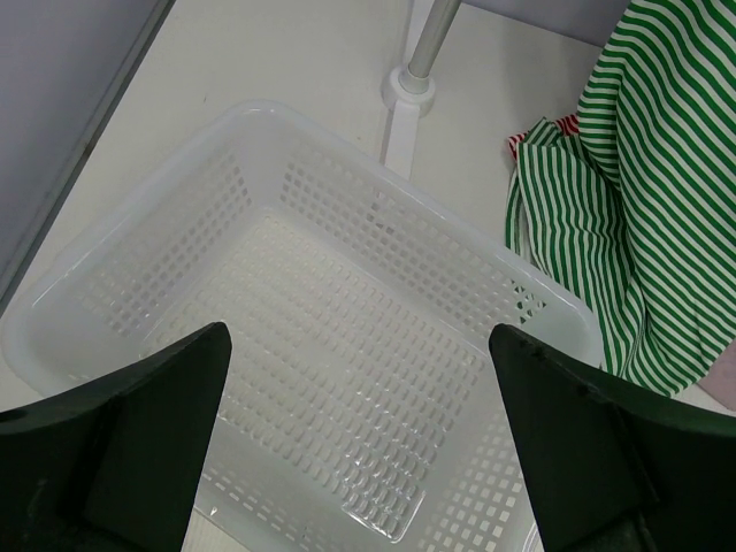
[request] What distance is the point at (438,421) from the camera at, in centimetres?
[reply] 39.4 centimetres
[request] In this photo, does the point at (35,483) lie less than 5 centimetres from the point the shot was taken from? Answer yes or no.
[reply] No
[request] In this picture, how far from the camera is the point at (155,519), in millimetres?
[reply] 99 millimetres
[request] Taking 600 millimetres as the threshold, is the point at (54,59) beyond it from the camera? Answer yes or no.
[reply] No
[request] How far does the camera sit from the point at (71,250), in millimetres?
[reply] 291 millimetres
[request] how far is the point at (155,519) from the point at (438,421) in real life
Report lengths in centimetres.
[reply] 32.2 centimetres
